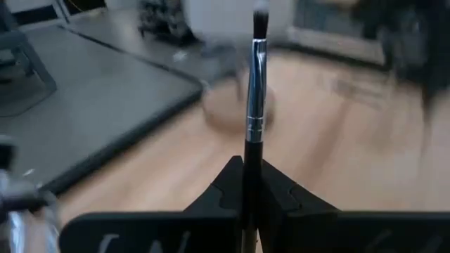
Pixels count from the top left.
The silver ferrule located at [256, 83], length end to end? No need to be exact. Use a full sentence. -> The maximum extent of the silver ferrule located at [256, 83] is roughly 4 cm.
i need the depth for the dark bristle tuft located at [260, 32]
No need to be exact. Use a full sentence. -> The z-distance from the camera to the dark bristle tuft located at [260, 32] is 8 cm.
What is the depth value of the silver ferrule located at [256, 83]? No need to be exact. Use a full sentence. -> The camera is separated from the silver ferrule located at [256, 83] by 8 cm.
